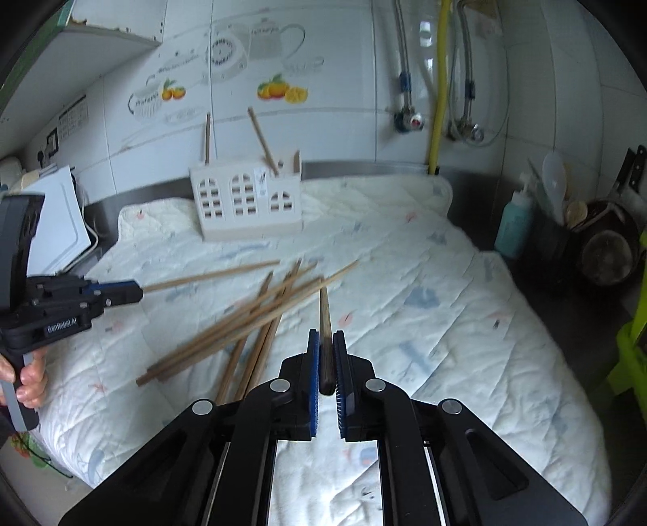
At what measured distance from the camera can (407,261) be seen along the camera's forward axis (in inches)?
13.61

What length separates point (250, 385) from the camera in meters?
0.185

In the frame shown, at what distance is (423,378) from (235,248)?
0.341 meters

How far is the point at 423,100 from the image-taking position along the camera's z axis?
381 millimetres

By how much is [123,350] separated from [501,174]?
0.773 metres

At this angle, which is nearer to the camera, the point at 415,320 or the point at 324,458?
the point at 324,458

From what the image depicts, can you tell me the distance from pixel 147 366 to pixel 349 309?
8.95 inches

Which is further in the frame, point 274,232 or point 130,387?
point 274,232

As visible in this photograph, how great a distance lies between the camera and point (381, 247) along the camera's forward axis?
0.383 meters

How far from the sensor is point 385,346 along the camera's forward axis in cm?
22.1

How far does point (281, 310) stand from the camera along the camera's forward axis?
10.43 inches

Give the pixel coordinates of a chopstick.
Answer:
[324,312]

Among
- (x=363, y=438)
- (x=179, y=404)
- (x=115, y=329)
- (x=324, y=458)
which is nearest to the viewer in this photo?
(x=363, y=438)

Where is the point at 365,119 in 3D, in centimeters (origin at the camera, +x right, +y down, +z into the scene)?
(8.4, -30.5, 41.5)

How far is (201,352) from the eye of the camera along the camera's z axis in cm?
21.8

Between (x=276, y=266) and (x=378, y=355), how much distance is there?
0.642 ft

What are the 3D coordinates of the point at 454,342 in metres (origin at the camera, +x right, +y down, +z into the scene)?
(0.131, 0.066, 0.217)

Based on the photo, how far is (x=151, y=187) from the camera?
0.456m
